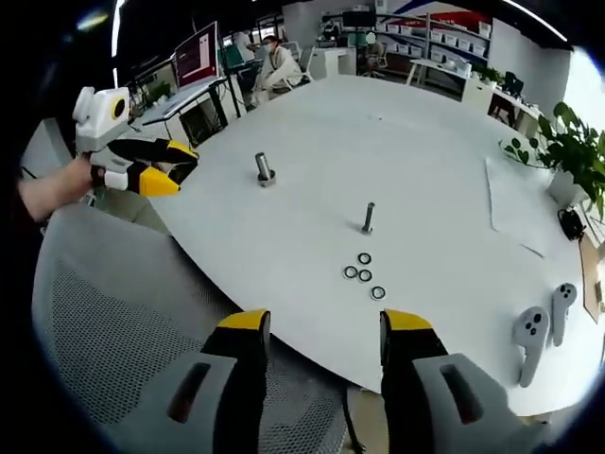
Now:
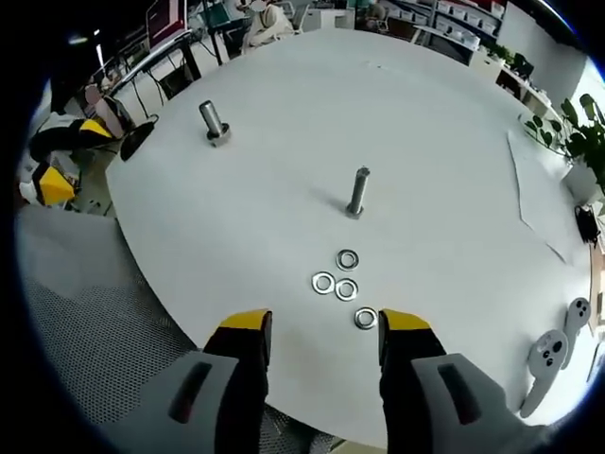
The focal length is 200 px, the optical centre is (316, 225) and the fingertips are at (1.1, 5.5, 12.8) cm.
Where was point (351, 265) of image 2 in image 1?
[366, 262]
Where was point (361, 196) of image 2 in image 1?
[370, 220]
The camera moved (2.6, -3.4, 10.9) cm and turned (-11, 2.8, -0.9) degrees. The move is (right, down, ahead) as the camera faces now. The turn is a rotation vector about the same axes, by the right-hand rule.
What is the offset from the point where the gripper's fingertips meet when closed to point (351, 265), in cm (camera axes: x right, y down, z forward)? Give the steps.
In image 1: (366, 262)
Lens distortion: small
Corrected for the turn = (366, 262) rotated by (11, -2.8, 0.9) degrees = (355, 224)
Disparity in y = 224 − 265 = -41 px
Pixels from centre = 224 − 225 = -1 px
Depth = (focal length × move down − pixels from centre × move ahead) / disparity = (200 × (-3.4) − (-1) × 10.9) / (-41) = (-680 − (-10.9)) / (-41) = -669.1 / (-41) = 16.3 cm
Right of the camera = (x − centre x) × depth / focal length = (351 − 316) × 16.3 / 200 = 2.9 cm
Down from the camera = (y − centre y) × depth / focal length = (265 − 225) × 16.3 / 200 = 3.3 cm
From the fingertips = (right, down, depth) − fingertips = (2.9, 3.3, 16.3) − (1.1, 5.5, 12.8) = (1.8, -2.2, 3.5) cm
Is that point where the fingertips would close? no
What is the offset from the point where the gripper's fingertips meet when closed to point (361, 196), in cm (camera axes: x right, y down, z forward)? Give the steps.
In image 1: (370, 220)
Lens distortion: small
Corrected for the turn = (370, 220) rotated by (11, -2.8, 0.9) degrees = (361, 182)
Disparity in y = 182 − 196 = -14 px
Pixels from centre = 182 − 225 = -43 px
Depth = (focal length × move down − pixels from centre × move ahead) / disparity = (200 × (-3.4) − (-43) × 10.9) / (-14) = (-680 − (-468.7)) / (-14) = -211.3 / (-14) = 15.1 cm
Right of the camera ≈ 3.5 cm
Down from the camera ≈ -2.3 cm
From the fingertips = (right, down, depth) − fingertips = (3.5, -2.3, 15.1) − (1.1, 5.5, 12.8) = (2.4, -7.8, 2.3) cm
Is that point where the fingertips would close? no
